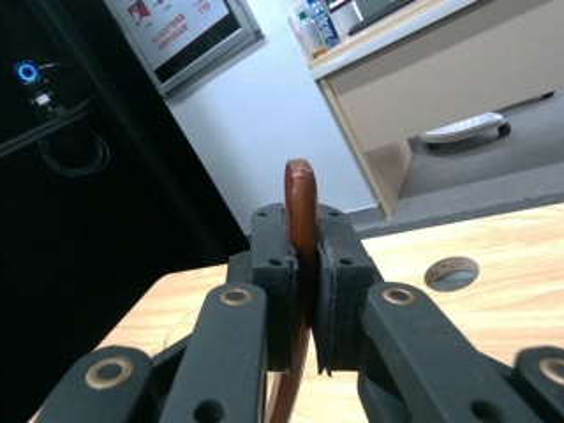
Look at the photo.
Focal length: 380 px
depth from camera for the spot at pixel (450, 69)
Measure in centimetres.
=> 129.5 centimetres
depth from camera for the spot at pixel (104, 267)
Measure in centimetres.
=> 152.1 centimetres
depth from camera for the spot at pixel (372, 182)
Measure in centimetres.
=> 164.0 centimetres
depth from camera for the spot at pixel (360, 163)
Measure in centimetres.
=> 160.5 centimetres
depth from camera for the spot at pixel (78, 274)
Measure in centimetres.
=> 143.5 centimetres
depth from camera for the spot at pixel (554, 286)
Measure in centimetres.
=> 30.6 centimetres
